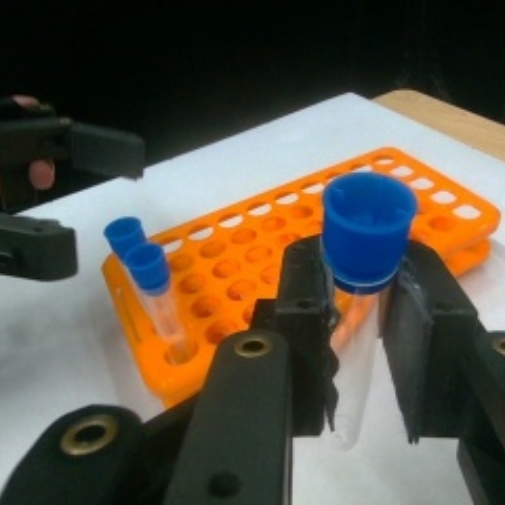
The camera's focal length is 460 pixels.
[request] Must the blue-capped tube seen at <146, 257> go left or right to be in the horizontal centre of the picture?
[reply] right
[request] To bring the blue cap seen at <369, 200> to the orange rack seen at <224, 247>, should the robot move it toward the left or the right side of the image?
[reply] left
[request] Does the width of the blue cap seen at <369, 200> exceed 0.03 meters? Return a boolean.
[reply] false
[request] Along the camera's depth axis, is the orange rack seen at <224, 247> farther or closer than the blue cap seen at <369, 200>?
[reply] farther
[request] quick depth q: does the blue-capped tube need to go farther from the cam or closer to the cam to get to the blue cap seen at <369, 200>?
[reply] closer
